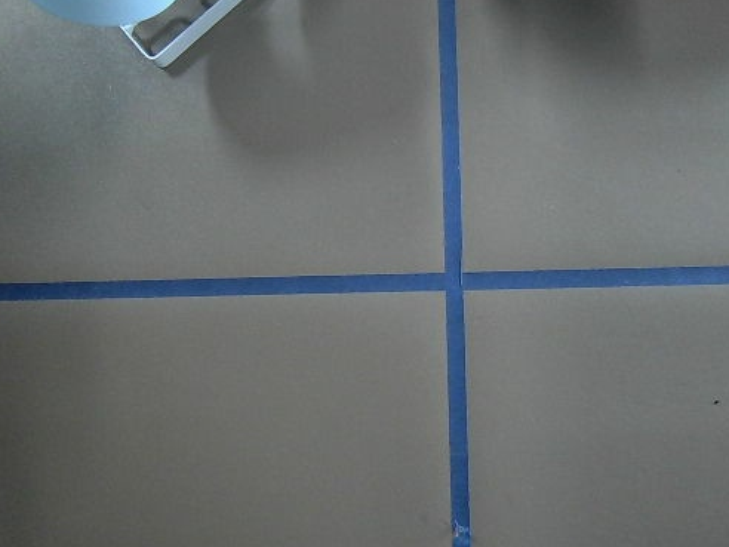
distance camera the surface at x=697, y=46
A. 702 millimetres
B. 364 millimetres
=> B
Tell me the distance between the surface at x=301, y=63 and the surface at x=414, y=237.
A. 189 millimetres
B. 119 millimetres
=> B
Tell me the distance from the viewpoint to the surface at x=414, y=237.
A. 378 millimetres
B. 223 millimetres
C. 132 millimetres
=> A
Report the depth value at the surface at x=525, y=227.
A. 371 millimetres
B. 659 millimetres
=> A
